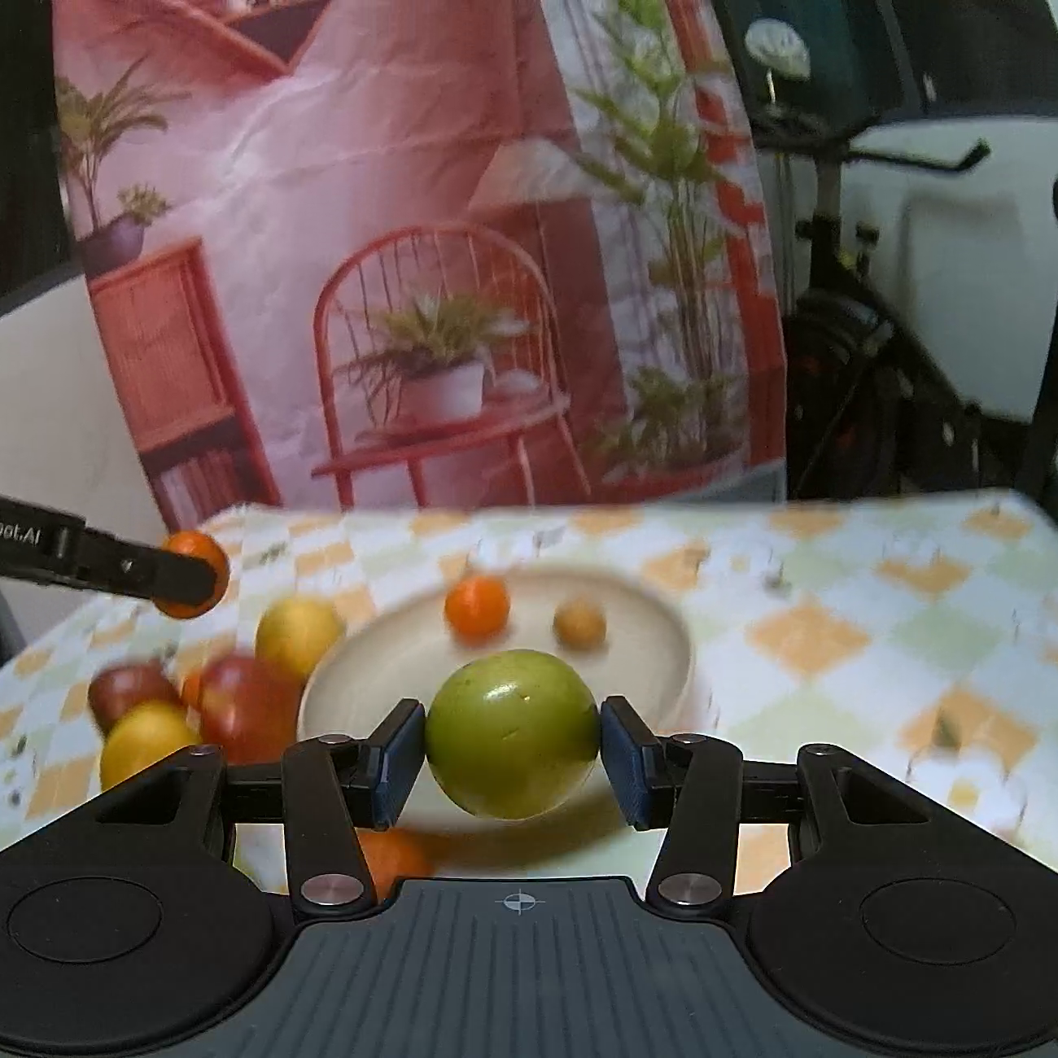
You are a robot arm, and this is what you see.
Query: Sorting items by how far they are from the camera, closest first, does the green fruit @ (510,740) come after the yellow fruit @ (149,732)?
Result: no
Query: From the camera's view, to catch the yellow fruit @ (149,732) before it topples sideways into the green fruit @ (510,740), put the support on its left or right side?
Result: right
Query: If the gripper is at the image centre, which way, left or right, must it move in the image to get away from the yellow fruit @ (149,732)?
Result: right
